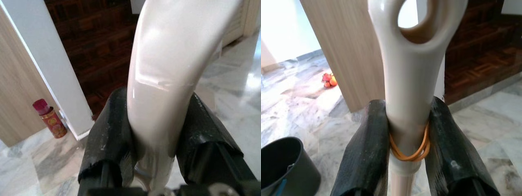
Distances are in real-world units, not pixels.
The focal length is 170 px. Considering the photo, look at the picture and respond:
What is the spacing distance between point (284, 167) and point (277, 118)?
789 millimetres

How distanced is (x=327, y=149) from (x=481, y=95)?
3.742 feet

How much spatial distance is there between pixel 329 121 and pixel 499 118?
1235 millimetres

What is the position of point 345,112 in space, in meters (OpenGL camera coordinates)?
(-0.404, -0.126, -1.418)

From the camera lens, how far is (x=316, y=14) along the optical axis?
0.929 metres

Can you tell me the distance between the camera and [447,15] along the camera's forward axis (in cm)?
8.2

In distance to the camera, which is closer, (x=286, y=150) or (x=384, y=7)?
(x=384, y=7)

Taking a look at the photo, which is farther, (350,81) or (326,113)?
(326,113)

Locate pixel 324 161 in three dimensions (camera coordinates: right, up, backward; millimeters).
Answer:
(-433, -408, -1048)

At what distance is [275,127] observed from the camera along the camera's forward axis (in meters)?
1.442

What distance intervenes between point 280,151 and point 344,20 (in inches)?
32.65

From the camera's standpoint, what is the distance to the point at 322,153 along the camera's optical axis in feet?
3.629

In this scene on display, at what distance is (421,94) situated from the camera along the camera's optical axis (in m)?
0.066

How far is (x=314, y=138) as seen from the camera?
1.235m

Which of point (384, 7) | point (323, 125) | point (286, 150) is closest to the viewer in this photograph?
point (384, 7)

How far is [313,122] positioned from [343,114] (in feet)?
0.835

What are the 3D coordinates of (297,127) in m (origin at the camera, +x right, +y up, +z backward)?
(-0.797, -0.250, -1.386)

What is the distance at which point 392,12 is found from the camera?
0.245ft

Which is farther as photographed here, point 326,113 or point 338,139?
point 326,113

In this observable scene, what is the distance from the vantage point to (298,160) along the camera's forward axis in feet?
2.565

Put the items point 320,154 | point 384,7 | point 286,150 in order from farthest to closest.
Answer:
point 320,154 → point 286,150 → point 384,7

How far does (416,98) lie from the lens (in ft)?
0.218
